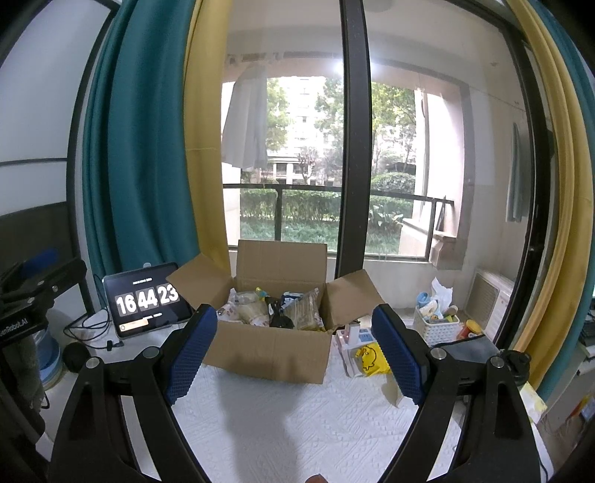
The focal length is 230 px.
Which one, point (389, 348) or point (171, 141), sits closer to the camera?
point (389, 348)

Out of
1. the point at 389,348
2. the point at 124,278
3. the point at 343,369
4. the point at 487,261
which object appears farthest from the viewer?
the point at 487,261

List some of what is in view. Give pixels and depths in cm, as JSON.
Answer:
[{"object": "tablet clock", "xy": [147, 301], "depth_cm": 52.0}, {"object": "yellow packet", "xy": [372, 359], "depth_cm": 40.0}, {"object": "dark packet", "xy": [279, 316], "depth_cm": 46.2}]

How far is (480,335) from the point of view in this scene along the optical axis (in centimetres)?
39.5

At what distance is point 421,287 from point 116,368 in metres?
2.254

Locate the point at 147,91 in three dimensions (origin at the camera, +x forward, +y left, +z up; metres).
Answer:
(0.427, 0.405, 0.415)

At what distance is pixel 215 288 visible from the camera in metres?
0.532

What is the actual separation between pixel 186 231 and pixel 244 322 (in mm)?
286

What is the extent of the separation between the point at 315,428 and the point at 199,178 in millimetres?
592

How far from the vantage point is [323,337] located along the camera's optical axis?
0.401 m

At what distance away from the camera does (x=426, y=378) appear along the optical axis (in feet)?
0.208

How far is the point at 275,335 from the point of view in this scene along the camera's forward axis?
403mm

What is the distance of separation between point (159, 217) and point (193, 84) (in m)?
0.361

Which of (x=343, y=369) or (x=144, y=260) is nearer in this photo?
(x=343, y=369)

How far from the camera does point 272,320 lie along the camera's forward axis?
1.507ft

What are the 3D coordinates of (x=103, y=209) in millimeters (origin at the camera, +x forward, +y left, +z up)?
(516, 583, 99)

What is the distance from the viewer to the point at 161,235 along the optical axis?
567 millimetres

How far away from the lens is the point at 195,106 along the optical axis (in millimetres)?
435
